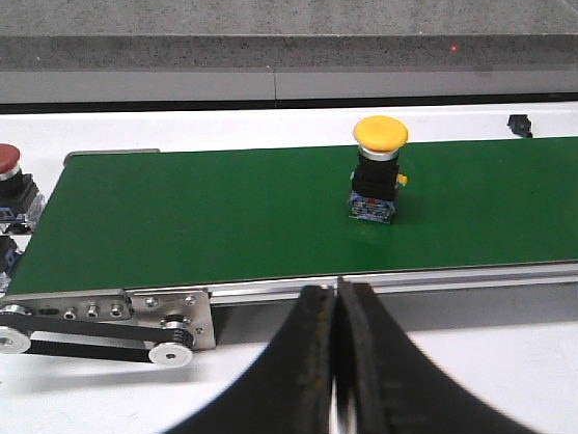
width of the yellow button at [384, 134] - 3.7cm
the red button at [10, 155] vs the yellow button at [384, 134] farther - the red button
